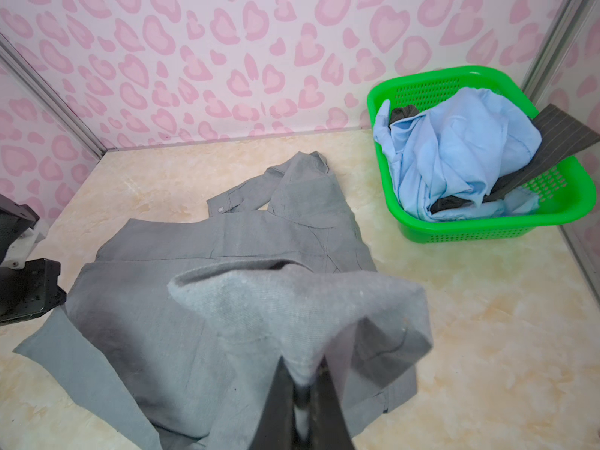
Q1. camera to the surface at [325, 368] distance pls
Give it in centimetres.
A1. About 8.2 cm.

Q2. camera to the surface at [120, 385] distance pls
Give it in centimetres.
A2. About 35.9 cm.

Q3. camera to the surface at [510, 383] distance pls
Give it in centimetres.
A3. About 31.6 cm.

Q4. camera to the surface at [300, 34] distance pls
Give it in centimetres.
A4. About 52.9 cm.

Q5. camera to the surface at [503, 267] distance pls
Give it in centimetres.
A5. About 39.2 cm.

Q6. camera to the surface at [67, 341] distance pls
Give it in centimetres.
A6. About 38.4 cm.

